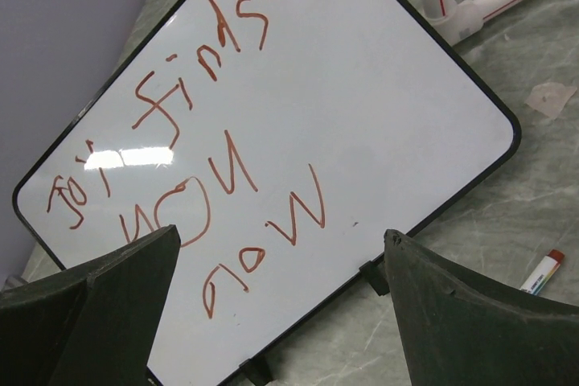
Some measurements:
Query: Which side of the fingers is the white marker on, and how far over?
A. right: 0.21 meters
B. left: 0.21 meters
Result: A. right: 0.21 meters
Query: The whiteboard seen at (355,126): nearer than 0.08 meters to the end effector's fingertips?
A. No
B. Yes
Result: A. No
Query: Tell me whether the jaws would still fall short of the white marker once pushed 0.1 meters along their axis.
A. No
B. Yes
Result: A. No
